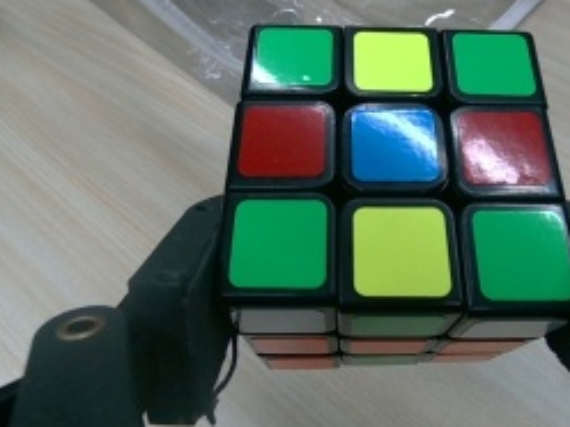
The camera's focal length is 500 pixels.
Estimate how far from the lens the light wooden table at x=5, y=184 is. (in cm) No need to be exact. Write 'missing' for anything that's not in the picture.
~26 centimetres
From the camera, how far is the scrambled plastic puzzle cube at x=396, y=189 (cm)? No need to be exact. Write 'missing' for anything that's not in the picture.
~8 centimetres
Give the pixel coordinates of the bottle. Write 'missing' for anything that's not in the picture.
missing
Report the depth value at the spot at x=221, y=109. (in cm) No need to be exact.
~27 centimetres
